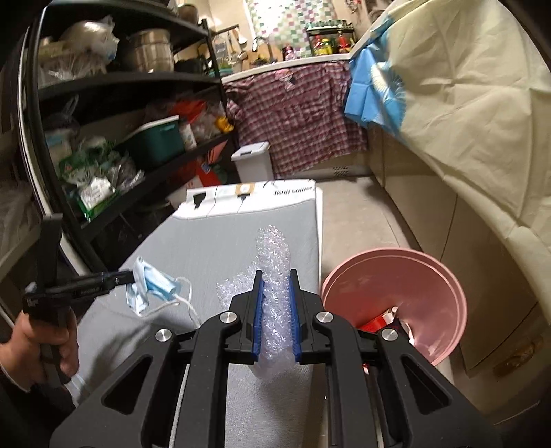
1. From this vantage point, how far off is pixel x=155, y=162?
The camera is 64.6cm from pixel x=155, y=162.
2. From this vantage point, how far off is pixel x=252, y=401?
The camera is 16.4cm from pixel x=252, y=401.
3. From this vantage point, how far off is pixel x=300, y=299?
The camera is 9.1cm from pixel x=300, y=299.
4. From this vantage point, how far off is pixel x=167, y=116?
The camera is 78.9cm from pixel x=167, y=116.
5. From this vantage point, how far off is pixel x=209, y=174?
The camera is 106.0cm from pixel x=209, y=174.
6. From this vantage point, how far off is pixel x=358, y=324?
The camera is 43.9cm from pixel x=358, y=324.
